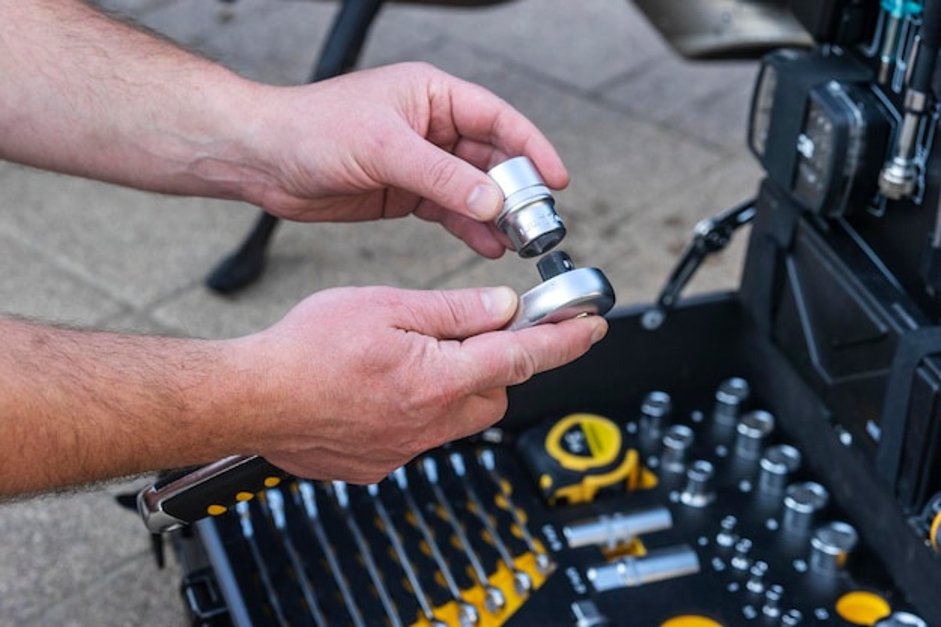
Input: Let me know the depth of the metal tool at (x=462, y=539). Measure in cm. Leave out the unit.
Output: 106.4
Input: I'm trying to tell which is farther from the camera, the yellow and black tool at (x=579, y=457) or pixel (x=119, y=436).
Output: yellow and black tool at (x=579, y=457)
Input: Give me the range from the camera to the socket set at (x=558, y=543). Measure in cm. Leave out the unit.
Output: 106.1
Input: What's the depth to pixel (x=459, y=92)? Measure in cm. Leave out the unit.
Output: 98.9
Input: Depth of pixel (x=90, y=66) from the viewer? Measure in cm. Leave out the unit.
Output: 106.1
